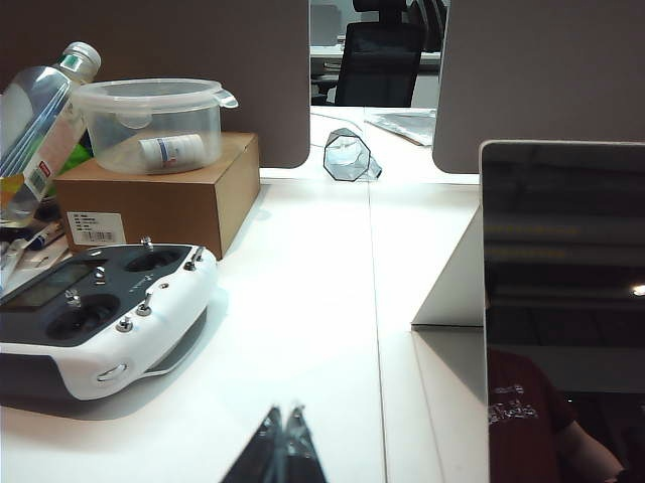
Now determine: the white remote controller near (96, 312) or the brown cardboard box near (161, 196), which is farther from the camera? The brown cardboard box, I'd say.
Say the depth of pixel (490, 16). 25.4 inches from the camera.
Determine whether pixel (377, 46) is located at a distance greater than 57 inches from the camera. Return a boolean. true
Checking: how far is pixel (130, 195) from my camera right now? Looks like 19.3 inches.
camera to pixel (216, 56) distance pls The camera is 25.7 inches from pixel (216, 56).
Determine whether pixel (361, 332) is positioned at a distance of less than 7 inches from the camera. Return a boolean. false
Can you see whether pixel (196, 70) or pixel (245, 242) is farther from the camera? It's pixel (196, 70).
